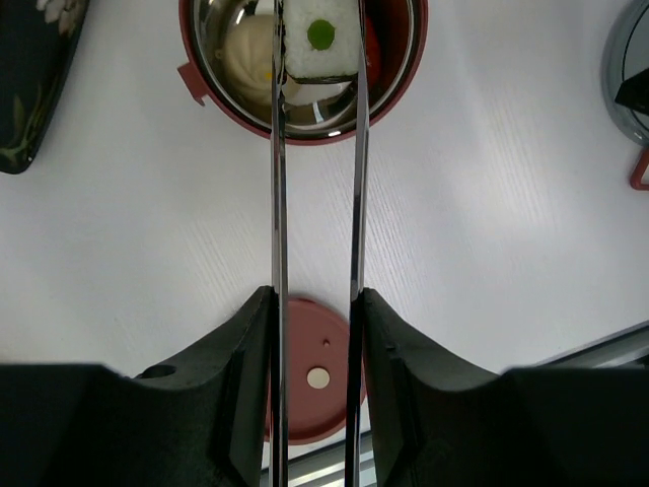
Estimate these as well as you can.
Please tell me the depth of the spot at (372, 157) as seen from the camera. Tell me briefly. It's 33.8 cm away.
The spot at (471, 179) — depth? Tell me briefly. The camera is 34.7 cm from the spot at (471, 179).
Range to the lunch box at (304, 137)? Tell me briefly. Around 24.1 cm.
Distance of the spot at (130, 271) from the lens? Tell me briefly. It's about 34.4 cm away.
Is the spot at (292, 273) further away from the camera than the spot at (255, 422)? Yes
